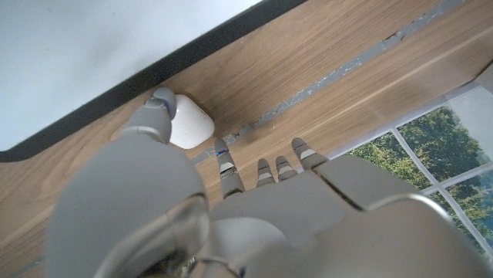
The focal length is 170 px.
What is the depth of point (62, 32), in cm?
8.9
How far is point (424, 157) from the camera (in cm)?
35.4
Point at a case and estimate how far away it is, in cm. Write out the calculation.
Pixel: (191, 123)
Endpoints: (188, 148), (196, 104)
Span in the image = √((196 − 188)² + (148 − 104)²) = 45 px
Real span ≈ 4.4 cm
Distance = focal length × real span ÷ span in the image = 170 × 4.4 ÷ 45 = 16.6 cm
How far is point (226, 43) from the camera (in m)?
0.118
